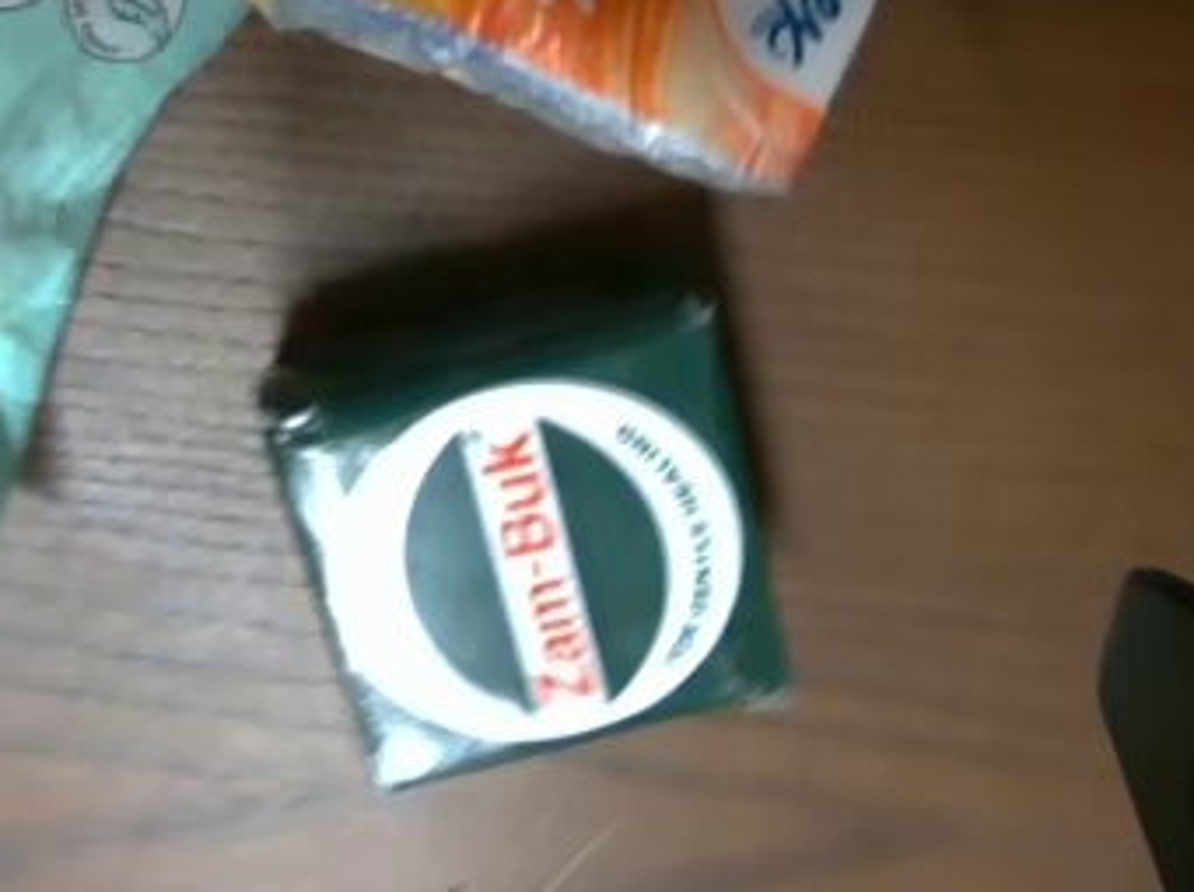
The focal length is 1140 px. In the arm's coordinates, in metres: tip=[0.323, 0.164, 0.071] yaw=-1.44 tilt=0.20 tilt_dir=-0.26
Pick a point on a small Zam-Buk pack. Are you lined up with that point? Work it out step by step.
Small Zam-Buk pack: pixel (523, 519)
Spot straight below the gripper: (463, 447)
Error right in the picture ≈ 0.009 m
Error up in the picture ≈ -0.010 m
Picture right, in the arm's axes = (cos(yaw), sin(yaw)) = (cos(-1.44), sin(-1.44)) = (0.130, -0.991)
Picture up, in the arm's axes = (-sin(yaw), cos(yaw)) = (0.991, 0.130)
Move = error right × picture right + error up × picture up = 0.009 × (0.130, -0.991) + (-0.010) × (0.991, 0.130) = (-0.009, -0.010) m
New position = tip + move = (0.323, 0.164) + (-0.009, -0.010) = (0.314, 0.154) m
Distance to move = √((-0.009)² + (-0.010)²) = 0.013 m
Lined up (within 0.02 m)? 0.013 < 0.02, so yes
